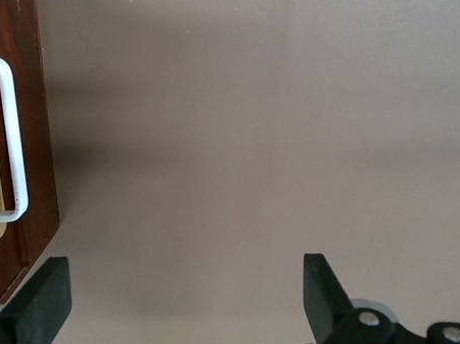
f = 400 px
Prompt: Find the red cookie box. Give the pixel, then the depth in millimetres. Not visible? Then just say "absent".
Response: absent

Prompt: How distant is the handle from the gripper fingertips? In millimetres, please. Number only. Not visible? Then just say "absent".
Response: 312

